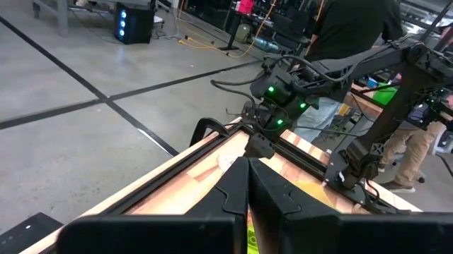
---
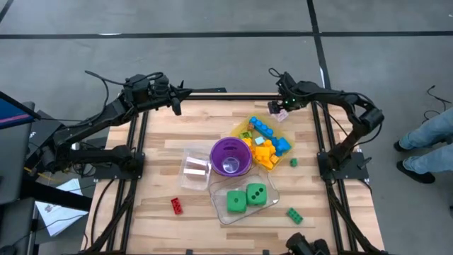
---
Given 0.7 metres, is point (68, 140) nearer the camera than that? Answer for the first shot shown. no
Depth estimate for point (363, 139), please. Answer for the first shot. about 0.63 metres
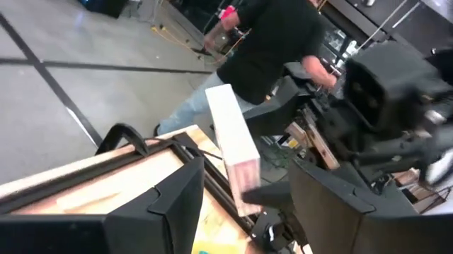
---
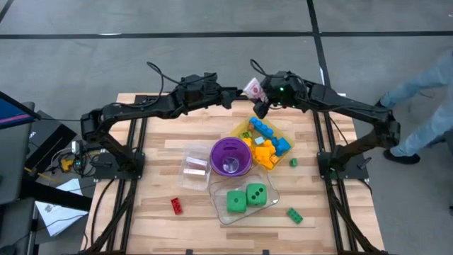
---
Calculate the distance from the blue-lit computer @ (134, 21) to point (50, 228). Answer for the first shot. about 3.29 metres
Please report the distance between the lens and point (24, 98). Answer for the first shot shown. about 1.76 metres
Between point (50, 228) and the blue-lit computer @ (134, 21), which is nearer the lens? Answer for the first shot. point (50, 228)
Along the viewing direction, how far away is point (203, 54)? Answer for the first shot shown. about 4.19 metres
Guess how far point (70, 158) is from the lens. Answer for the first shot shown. about 1.47 metres
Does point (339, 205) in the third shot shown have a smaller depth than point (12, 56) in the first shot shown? yes
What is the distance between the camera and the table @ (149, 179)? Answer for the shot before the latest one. about 0.50 metres
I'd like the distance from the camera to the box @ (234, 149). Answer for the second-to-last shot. about 0.14 metres
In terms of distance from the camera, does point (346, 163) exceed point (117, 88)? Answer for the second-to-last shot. no
